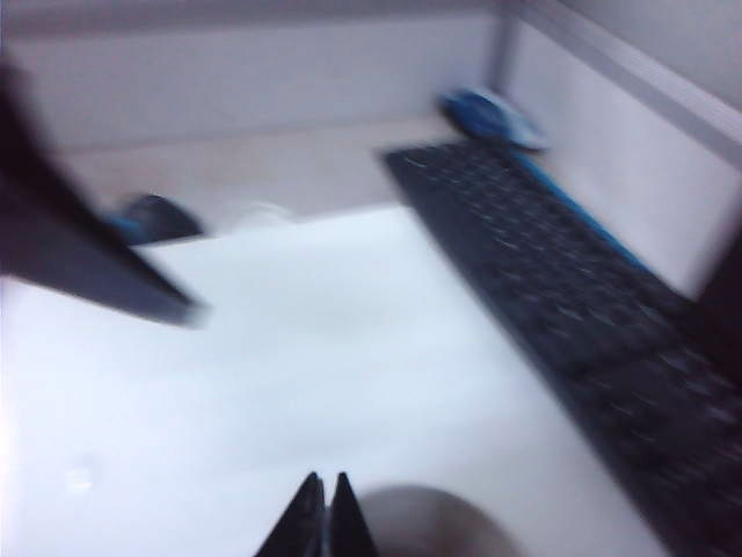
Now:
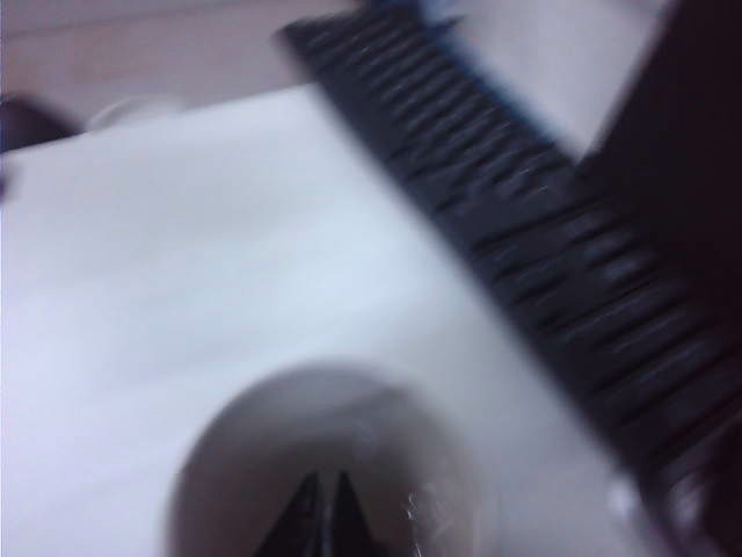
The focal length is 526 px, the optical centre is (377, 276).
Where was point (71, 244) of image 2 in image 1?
[196, 332]
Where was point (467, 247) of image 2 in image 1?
[559, 375]
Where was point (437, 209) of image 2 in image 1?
[529, 334]
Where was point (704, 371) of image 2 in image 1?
out of view
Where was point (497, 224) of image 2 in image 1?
[589, 355]
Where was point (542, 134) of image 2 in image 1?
[634, 269]
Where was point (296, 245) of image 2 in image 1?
[391, 353]
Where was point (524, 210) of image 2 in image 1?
[617, 344]
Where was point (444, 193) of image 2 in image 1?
[536, 318]
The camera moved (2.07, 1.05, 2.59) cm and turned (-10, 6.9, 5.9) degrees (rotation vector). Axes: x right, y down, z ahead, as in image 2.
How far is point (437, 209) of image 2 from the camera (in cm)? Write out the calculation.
In image 1: (529, 334)
Lens distortion: small
With the camera's turn undone = (529, 334) rotated by (10, -6.9, -5.9) degrees = (462, 229)
Parallax in x = 462 - 437 = 25 px
Pixels from centre = 462 - 377 = 85 px
Depth = (focal length × move right - pixels from centre × move ahead) / parallax = (526 × 2.07 - 85 × 2.59) / 25 = (1088.82 - 220.15) / 25 = 868.67 / 25 = 34.7 cm
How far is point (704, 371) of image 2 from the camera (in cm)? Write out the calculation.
In image 1: out of view, so can't triangulate
Estimated depth ≈ 28.9 cm
